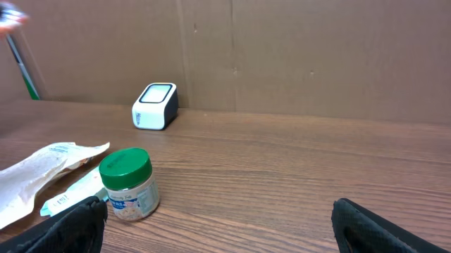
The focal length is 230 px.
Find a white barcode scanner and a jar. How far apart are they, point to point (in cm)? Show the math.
White barcode scanner: at (156, 106), depth ≈ 55.7 cm
Jar: at (127, 176), depth ≈ 28.7 cm
Gap in the image plane ≈ 11.9 cm
Depth gap = 55.7 - 28.7 = 27.0 cm
Straight-line distance = sqrt(gap in the image plane^2 + depth gap^2) = sqrt(11.9^2 + 27.0^2) = 29.5 cm
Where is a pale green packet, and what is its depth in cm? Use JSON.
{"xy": [88, 187], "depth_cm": 35.6}
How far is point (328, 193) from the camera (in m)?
0.347
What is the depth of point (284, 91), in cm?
59.1
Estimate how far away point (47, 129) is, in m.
0.618
